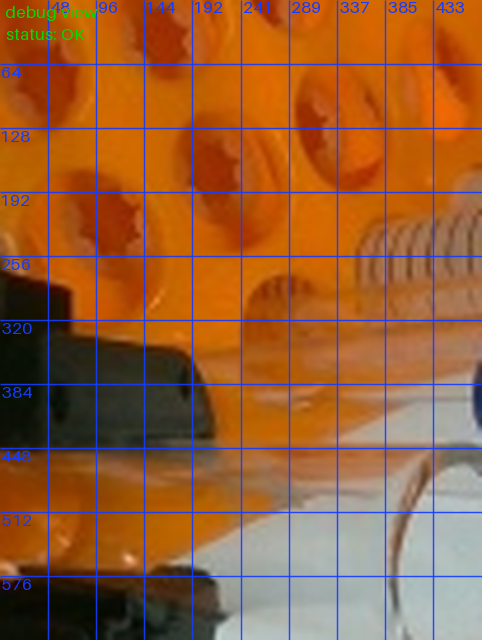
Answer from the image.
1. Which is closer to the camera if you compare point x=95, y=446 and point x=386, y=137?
point x=95, y=446
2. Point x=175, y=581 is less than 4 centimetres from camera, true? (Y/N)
N
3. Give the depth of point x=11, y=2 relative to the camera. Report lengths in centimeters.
11.8
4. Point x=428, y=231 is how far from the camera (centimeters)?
13.9
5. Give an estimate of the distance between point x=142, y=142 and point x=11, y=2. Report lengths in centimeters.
2.2
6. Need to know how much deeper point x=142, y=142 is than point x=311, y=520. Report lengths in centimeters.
5.9
